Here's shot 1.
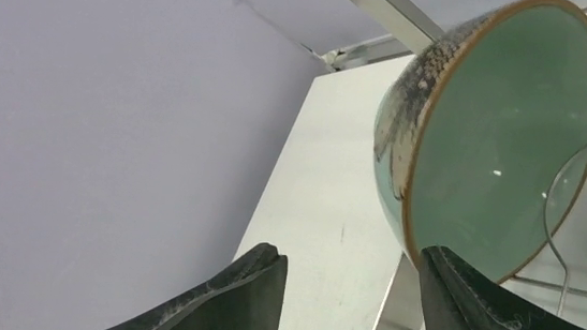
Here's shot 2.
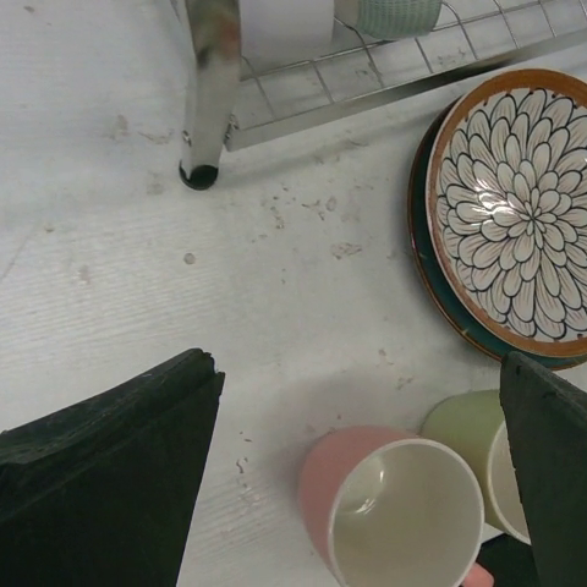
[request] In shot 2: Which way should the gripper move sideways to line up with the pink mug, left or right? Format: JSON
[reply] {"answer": "right"}
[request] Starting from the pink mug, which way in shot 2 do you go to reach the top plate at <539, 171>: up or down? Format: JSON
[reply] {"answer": "up"}
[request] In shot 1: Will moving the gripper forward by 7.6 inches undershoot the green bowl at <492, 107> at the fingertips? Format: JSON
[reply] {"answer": false}
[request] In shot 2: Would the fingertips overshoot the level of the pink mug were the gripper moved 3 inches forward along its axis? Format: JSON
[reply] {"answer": true}
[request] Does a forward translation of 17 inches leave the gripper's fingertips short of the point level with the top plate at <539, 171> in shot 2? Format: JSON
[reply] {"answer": false}
